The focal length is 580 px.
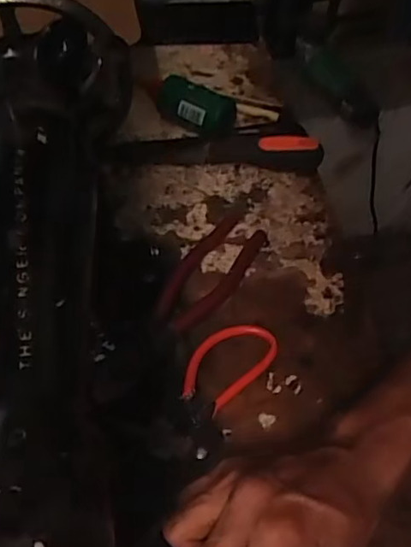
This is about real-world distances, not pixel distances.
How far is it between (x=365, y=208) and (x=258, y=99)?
2.708 ft

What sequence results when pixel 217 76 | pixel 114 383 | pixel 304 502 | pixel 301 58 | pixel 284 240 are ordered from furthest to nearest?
pixel 301 58 → pixel 217 76 → pixel 284 240 → pixel 114 383 → pixel 304 502

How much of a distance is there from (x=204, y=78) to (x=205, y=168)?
15.0 centimetres

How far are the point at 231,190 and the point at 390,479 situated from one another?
0.984 feet

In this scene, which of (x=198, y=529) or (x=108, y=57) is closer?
(x=198, y=529)

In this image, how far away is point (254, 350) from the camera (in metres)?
0.443

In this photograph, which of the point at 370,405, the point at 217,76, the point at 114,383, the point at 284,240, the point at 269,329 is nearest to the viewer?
the point at 370,405

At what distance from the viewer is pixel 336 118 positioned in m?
1.197

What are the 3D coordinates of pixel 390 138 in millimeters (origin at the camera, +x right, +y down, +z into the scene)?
(406, -296, 1306)

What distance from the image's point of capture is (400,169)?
1401 mm

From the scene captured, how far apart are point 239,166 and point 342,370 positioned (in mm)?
228

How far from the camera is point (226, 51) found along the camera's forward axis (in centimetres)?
67.4

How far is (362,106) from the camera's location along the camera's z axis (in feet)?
4.042

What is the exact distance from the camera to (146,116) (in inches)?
23.17

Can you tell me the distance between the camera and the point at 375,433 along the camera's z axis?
35.3 cm

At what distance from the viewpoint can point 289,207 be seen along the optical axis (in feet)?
1.755

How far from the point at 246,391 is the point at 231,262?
120 millimetres

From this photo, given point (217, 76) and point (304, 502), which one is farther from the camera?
point (217, 76)

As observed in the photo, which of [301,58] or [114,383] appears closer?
[114,383]

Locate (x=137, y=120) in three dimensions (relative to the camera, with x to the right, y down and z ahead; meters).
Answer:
(-0.069, -0.153, 0.584)

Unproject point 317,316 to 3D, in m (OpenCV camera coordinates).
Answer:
(0.089, 0.035, 0.465)

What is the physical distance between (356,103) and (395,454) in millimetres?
1022

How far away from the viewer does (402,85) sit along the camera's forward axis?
1.338 m
